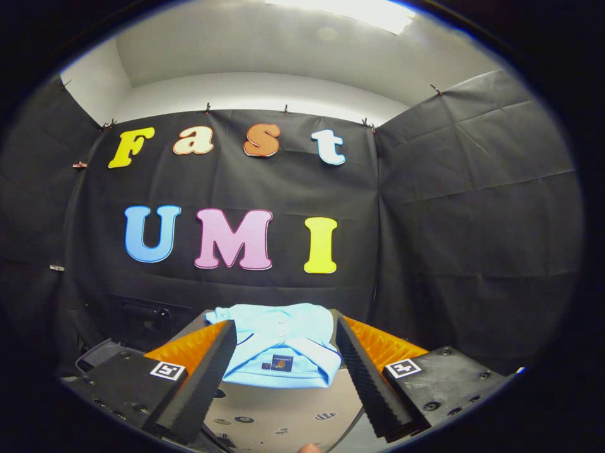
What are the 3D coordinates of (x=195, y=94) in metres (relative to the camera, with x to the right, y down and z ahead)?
(-0.785, -1.175, 1.091)

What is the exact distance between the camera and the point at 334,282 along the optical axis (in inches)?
38.69

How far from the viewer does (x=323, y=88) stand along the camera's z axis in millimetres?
1389

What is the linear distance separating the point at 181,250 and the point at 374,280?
39.60 inches

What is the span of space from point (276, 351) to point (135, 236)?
3.144 feet

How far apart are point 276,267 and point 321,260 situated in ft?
0.730

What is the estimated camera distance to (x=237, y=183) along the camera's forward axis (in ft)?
3.241

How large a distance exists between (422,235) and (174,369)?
3.302 feet

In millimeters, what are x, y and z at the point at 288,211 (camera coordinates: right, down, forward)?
(-66, -84, 1016)

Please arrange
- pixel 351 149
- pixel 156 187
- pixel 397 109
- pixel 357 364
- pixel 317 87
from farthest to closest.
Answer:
pixel 397 109 > pixel 317 87 > pixel 351 149 > pixel 156 187 > pixel 357 364

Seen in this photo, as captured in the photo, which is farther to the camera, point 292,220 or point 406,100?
point 406,100

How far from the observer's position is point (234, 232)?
92.2cm

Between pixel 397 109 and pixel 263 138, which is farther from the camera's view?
pixel 397 109

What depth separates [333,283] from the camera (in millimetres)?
982

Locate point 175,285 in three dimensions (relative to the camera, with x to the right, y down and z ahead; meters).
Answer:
(-0.578, 0.309, 0.779)

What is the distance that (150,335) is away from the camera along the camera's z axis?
0.427m

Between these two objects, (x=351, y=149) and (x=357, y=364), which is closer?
(x=357, y=364)

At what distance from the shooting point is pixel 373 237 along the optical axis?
1.096 m

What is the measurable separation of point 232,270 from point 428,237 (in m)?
0.913

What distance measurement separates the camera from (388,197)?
3.532 feet

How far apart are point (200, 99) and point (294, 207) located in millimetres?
1196

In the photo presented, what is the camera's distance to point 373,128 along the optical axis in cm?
128.8

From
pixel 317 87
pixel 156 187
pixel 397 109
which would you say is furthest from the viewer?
pixel 397 109
